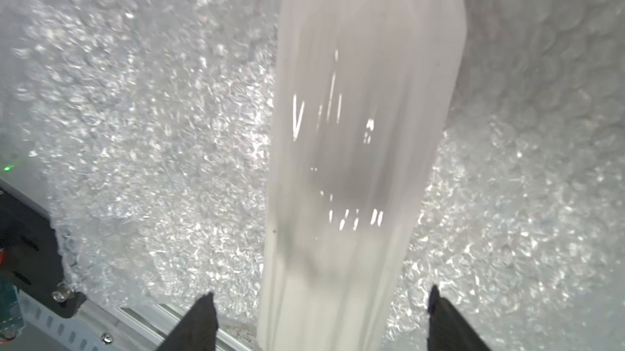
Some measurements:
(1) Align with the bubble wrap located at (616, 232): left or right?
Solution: right
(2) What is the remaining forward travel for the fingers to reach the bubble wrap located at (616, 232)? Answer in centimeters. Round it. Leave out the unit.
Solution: 5
